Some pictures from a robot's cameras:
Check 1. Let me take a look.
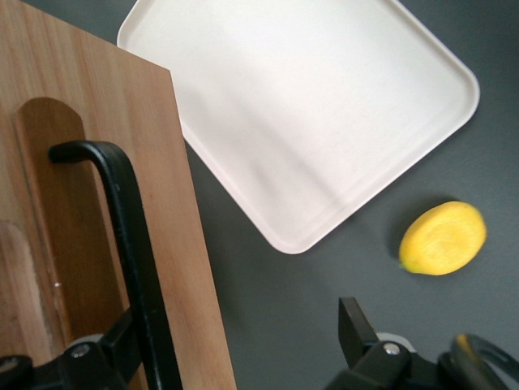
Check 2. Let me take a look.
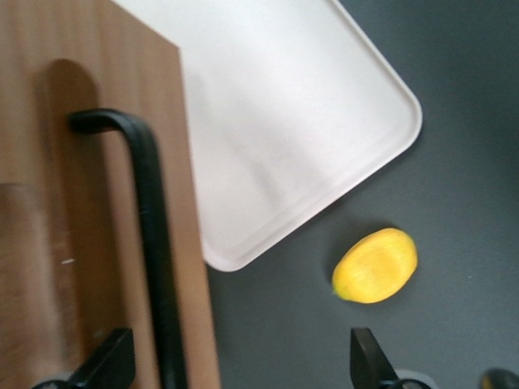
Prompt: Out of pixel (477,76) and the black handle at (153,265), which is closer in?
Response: The black handle at (153,265)

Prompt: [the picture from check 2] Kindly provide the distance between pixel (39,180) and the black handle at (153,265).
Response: Roughly 53 millimeters

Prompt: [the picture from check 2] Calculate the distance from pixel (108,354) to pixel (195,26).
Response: Roughly 369 millimeters

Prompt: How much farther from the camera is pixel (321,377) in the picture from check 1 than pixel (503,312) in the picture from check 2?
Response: 57 millimeters

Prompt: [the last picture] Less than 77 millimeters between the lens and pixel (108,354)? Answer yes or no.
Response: No

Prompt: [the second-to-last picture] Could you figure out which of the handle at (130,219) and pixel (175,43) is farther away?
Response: Pixel (175,43)

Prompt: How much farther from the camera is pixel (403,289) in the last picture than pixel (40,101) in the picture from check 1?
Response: 225 millimeters

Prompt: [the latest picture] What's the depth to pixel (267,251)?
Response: Roughly 395 millimeters

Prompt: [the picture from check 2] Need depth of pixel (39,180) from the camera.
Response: Roughly 137 millimeters

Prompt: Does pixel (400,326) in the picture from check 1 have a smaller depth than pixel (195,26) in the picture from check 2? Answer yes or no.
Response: Yes

